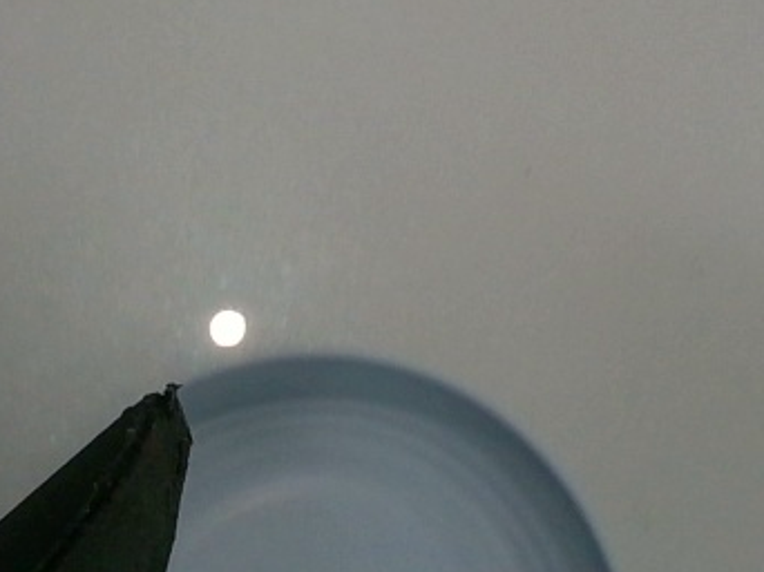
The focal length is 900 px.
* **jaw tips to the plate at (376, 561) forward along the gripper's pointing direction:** 12.2 centimetres
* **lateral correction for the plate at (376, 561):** left
